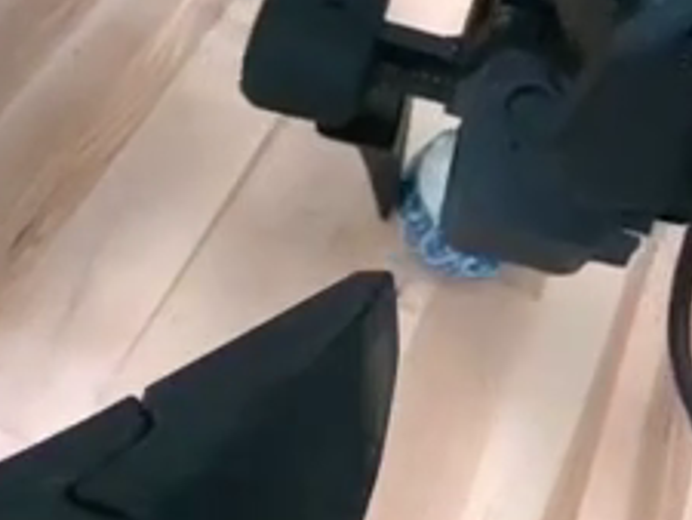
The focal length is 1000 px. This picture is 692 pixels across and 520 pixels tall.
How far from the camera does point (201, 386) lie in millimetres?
83

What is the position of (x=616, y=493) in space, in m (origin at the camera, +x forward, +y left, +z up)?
(0.455, -0.124, -0.108)

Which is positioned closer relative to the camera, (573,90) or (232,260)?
(573,90)

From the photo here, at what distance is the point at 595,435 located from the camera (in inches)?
18.40

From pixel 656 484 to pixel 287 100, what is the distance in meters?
0.250

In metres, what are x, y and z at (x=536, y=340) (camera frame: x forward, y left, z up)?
(0.484, -0.092, -0.040)

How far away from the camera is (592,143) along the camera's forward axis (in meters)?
0.260

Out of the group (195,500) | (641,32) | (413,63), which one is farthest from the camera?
(413,63)

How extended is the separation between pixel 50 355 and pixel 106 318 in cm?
2.4

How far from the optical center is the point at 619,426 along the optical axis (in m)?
0.472

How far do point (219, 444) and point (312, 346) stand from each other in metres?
0.018

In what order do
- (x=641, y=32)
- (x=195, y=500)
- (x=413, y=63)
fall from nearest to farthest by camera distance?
1. (x=195, y=500)
2. (x=641, y=32)
3. (x=413, y=63)

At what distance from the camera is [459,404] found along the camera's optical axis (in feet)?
1.503

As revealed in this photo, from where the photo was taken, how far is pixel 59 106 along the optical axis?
0.479 metres

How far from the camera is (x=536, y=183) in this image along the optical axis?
31.0cm

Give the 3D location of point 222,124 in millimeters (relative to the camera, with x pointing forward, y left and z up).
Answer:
(498, 56, 65)

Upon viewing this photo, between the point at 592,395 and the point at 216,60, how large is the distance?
0.810 feet

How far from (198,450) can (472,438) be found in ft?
1.280

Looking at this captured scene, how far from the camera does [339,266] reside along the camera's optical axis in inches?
18.71

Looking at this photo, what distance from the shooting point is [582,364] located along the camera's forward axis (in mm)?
484

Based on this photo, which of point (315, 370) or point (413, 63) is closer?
point (315, 370)

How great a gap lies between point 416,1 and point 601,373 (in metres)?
0.220
